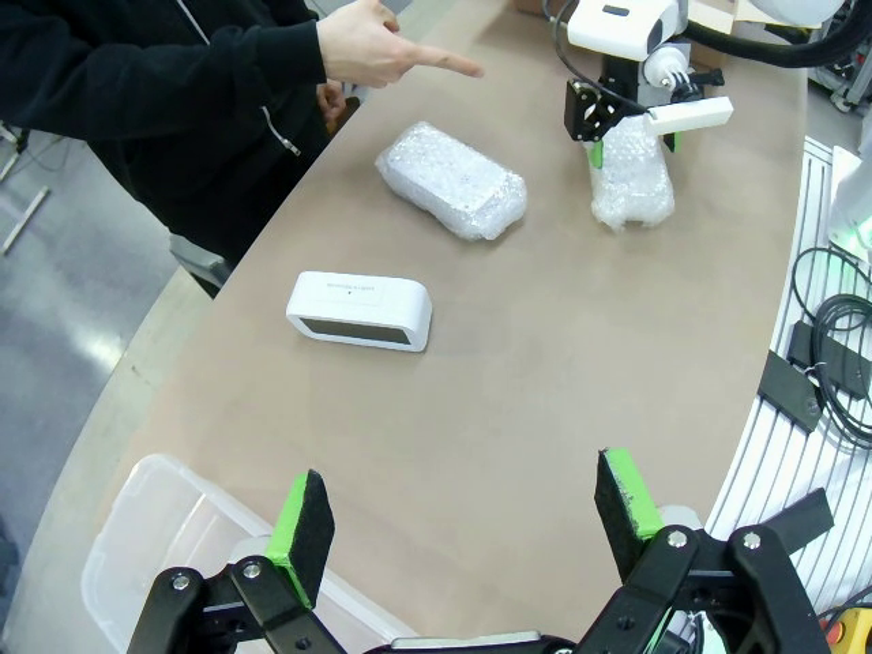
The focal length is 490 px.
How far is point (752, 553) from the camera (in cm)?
8.5
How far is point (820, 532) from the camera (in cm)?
45.7
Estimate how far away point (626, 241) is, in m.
0.507
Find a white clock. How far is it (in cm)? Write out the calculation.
Location: (357, 308)
Edge pixels: (289, 300), (430, 318)
Apparent size = sqrt((430 - 289)**2 + (318 - 300)**2) = 142 px
Actual size ~ 13.9 cm
Depth = focal length * actual size / apparent size = 490 * 13.9 / 142 = 48.0 cm
